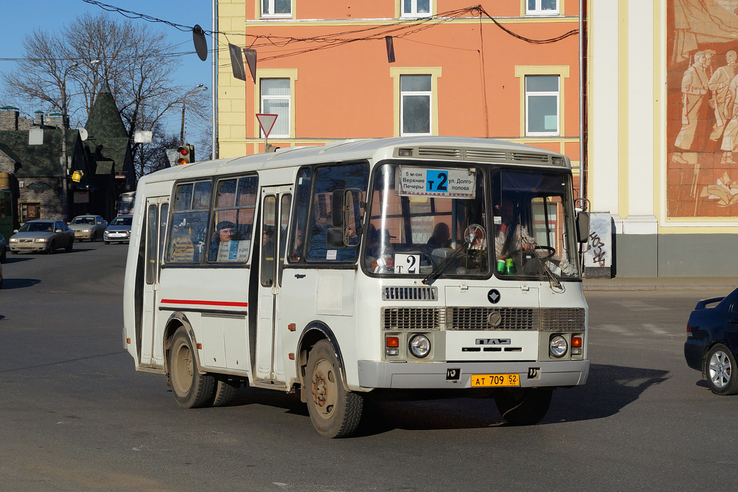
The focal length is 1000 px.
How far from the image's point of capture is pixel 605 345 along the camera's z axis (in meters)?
16.3

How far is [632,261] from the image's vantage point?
102 ft

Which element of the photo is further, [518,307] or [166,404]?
[166,404]

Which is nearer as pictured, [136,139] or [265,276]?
[265,276]

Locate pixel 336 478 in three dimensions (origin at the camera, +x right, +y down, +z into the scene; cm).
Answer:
(-23, 163, 703)

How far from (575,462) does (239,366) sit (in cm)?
365

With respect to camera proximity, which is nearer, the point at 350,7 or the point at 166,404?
the point at 166,404

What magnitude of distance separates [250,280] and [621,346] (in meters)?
8.39

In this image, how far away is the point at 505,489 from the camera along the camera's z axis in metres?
6.70

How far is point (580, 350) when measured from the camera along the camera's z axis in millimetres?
8664

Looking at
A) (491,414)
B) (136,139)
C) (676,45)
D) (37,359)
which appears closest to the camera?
(491,414)

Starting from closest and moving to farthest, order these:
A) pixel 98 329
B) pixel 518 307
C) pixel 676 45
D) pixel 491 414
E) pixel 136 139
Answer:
pixel 518 307
pixel 491 414
pixel 98 329
pixel 676 45
pixel 136 139

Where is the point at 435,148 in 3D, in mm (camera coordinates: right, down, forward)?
(562, -822, 8445)

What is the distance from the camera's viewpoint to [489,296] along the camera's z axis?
8.32 metres

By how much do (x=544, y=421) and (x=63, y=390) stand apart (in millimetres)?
5560

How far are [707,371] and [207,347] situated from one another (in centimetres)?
569

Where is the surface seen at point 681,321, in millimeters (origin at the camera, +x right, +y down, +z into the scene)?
(6217, 1510, 19922)

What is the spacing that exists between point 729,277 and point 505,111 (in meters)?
8.67

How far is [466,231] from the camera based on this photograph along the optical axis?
8.41 meters

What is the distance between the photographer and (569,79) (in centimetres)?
3231

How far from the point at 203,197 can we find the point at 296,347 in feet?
8.88

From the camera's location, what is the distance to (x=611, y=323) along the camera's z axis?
19641mm

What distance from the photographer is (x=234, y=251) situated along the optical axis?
10.1m
